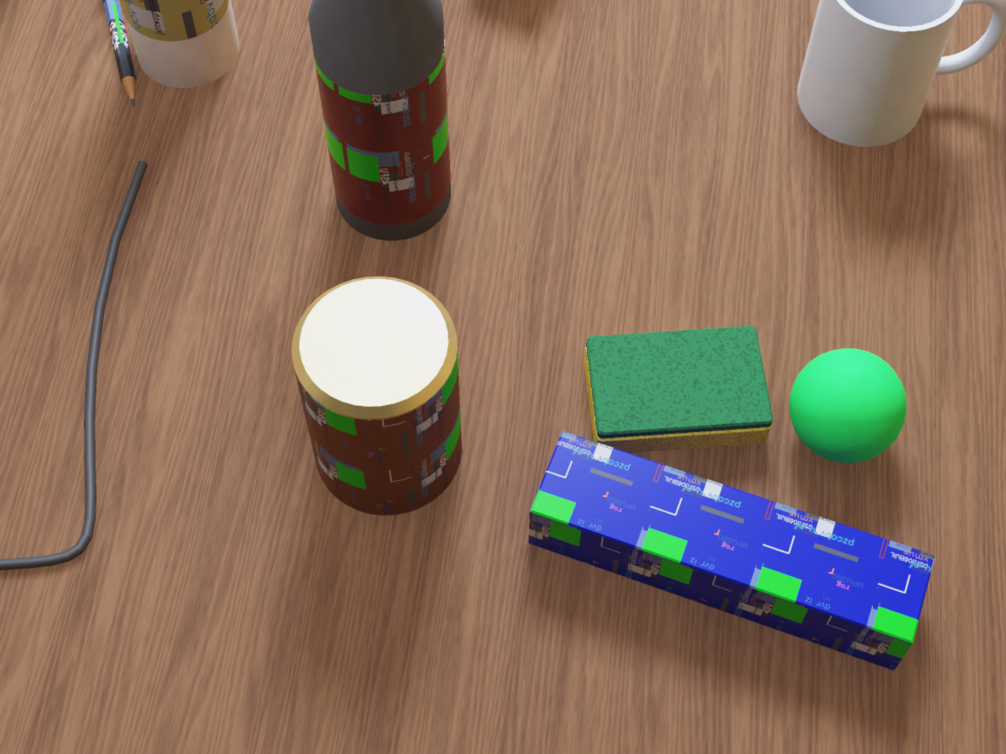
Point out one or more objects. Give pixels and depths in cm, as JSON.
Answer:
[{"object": "can", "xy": [381, 394], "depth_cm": 67.6}, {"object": "mug", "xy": [882, 64], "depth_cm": 82.1}]

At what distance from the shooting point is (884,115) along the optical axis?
85.7cm

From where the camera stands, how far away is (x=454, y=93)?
90.0 centimetres

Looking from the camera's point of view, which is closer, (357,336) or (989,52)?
(357,336)

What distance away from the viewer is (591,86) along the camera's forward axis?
903 mm

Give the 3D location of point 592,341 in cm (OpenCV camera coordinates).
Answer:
(4.5, -1.8, 78.9)

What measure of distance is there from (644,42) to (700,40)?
0.033 metres

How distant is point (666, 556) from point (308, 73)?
375 millimetres

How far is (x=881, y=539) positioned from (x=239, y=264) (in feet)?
1.205

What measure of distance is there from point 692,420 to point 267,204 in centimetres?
27.1

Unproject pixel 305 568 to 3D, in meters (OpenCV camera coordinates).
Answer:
(-0.096, 0.093, 0.754)

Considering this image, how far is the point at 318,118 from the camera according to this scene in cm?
89.1

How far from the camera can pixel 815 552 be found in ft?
2.351

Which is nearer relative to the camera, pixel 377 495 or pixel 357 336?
pixel 357 336

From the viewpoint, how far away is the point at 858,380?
741 millimetres

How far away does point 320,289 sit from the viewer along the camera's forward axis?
83.3cm

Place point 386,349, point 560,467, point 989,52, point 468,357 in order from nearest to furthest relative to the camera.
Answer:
1. point 386,349
2. point 560,467
3. point 468,357
4. point 989,52

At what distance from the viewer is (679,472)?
29.00 inches
